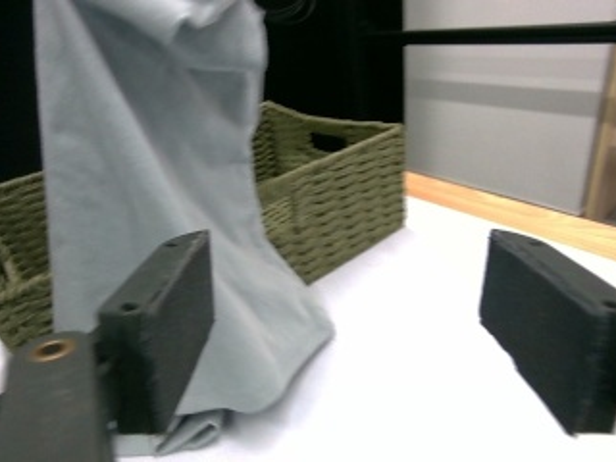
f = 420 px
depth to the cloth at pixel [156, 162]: 25 cm.
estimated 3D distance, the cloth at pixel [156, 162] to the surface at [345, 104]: 142 cm.
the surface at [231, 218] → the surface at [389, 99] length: 137 cm.
